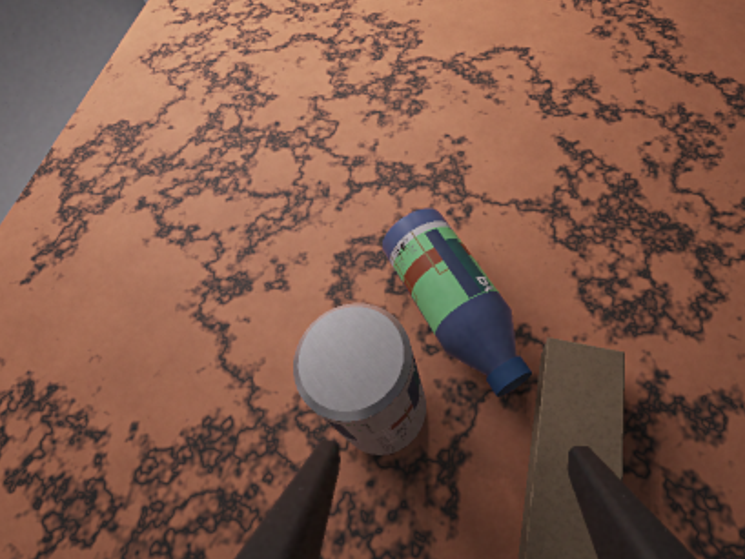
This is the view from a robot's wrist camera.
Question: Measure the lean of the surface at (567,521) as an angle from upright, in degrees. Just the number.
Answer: 90

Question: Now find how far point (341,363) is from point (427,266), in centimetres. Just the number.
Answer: 12.2

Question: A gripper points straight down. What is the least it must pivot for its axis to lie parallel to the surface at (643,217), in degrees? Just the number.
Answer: 90

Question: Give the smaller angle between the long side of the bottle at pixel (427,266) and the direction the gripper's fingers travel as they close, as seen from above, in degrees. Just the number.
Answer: 60

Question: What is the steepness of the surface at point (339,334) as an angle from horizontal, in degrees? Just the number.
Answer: 0

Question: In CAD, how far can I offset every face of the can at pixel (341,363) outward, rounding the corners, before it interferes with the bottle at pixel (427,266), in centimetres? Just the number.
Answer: 2.6

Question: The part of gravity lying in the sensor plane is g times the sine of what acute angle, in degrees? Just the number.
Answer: 29

